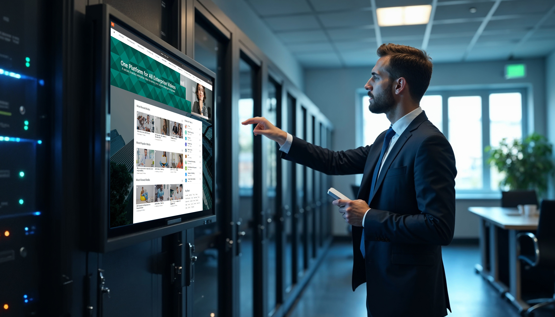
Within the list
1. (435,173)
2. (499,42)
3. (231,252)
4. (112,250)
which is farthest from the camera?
(499,42)

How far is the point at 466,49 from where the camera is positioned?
6761 millimetres

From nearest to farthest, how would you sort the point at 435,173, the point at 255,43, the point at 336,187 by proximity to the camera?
the point at 435,173 < the point at 255,43 < the point at 336,187

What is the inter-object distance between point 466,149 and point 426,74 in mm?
7017

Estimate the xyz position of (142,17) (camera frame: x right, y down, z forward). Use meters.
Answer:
(-0.50, -0.53, 1.53)

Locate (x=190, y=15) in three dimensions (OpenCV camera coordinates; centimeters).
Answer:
(-38, -63, 179)

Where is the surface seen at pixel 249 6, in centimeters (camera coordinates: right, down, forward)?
(-33, -178, 479)

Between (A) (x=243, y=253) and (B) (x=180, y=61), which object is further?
(A) (x=243, y=253)

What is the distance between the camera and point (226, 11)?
4012mm

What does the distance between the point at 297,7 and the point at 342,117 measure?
11.4 feet

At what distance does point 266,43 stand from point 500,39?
360cm

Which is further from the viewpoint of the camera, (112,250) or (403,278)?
(403,278)

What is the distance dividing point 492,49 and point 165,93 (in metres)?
6.81

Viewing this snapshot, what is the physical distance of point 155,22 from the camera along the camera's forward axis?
1620mm

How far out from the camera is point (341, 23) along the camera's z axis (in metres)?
5.43

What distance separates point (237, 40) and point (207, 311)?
1.52 meters

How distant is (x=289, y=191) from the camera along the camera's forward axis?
4.29 m

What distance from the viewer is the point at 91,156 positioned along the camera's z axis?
1.09 m

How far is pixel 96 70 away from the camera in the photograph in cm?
108

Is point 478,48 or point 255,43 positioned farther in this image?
point 478,48

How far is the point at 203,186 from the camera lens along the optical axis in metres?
1.73

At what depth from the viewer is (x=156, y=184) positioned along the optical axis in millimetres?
1356

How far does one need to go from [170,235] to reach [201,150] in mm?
365
